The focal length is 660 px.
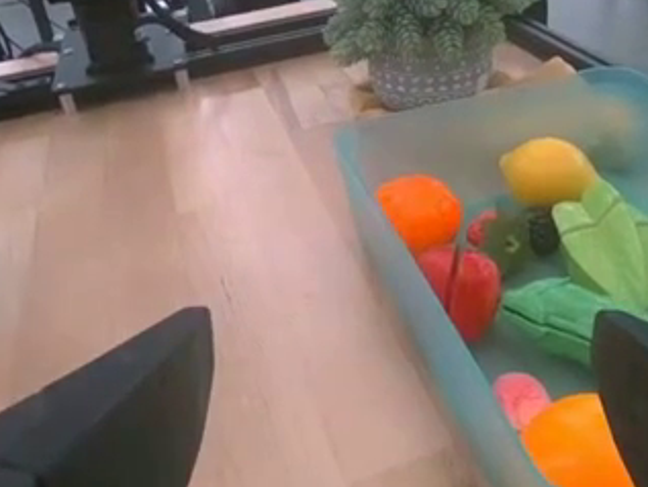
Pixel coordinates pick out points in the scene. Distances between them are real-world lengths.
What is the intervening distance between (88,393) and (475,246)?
29.2 cm

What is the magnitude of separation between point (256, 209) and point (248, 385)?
156mm

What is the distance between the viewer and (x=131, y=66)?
2.103 ft

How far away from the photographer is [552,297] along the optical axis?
0.294 meters

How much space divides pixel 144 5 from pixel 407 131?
1.223 feet

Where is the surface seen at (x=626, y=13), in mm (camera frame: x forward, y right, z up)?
(3326, 1561, 1187)

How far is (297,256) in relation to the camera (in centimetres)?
39.5

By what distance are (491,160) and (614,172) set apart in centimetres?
8.1

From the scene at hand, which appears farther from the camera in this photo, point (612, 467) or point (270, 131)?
point (270, 131)

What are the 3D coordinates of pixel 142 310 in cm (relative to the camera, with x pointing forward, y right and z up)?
(37.4, -10.1, -3.7)

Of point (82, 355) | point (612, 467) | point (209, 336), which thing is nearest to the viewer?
point (209, 336)

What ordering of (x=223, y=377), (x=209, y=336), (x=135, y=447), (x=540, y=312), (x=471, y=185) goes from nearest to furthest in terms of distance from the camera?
(x=135, y=447) → (x=209, y=336) → (x=540, y=312) → (x=223, y=377) → (x=471, y=185)

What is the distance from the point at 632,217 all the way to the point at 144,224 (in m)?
0.301

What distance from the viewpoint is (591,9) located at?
135.76 inches

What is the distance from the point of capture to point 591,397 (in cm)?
22.5

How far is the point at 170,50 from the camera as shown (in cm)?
66.4

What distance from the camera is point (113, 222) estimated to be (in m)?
0.455

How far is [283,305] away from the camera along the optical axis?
0.360m

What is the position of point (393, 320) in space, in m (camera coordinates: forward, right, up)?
(0.340, 0.036, -0.039)

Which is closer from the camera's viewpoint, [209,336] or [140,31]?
[209,336]

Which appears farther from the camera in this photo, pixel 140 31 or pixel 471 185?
pixel 140 31

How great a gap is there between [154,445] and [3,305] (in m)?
0.353

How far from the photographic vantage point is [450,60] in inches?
17.66
